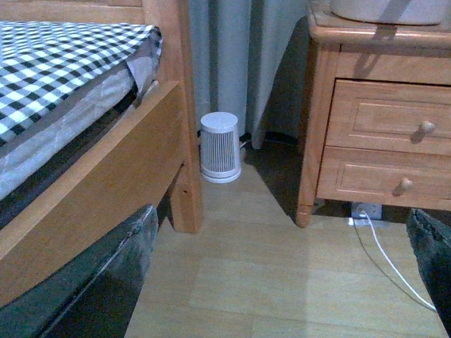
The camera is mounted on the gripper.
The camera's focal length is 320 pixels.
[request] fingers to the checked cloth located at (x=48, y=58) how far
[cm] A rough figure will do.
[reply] 36 centimeters
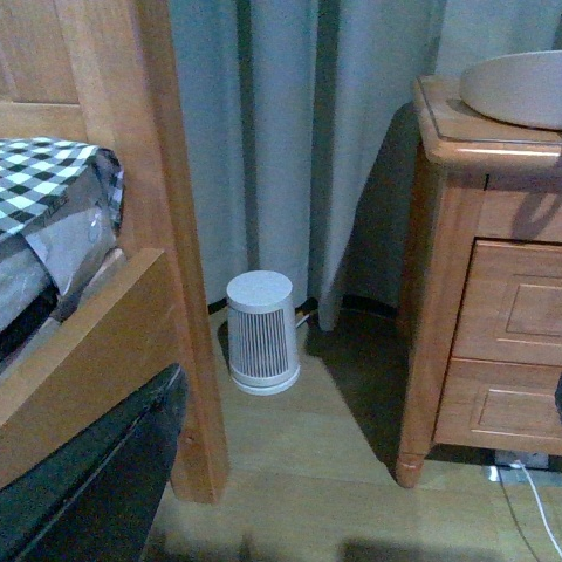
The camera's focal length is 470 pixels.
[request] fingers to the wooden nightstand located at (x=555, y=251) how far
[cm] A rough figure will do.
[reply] 39 centimeters
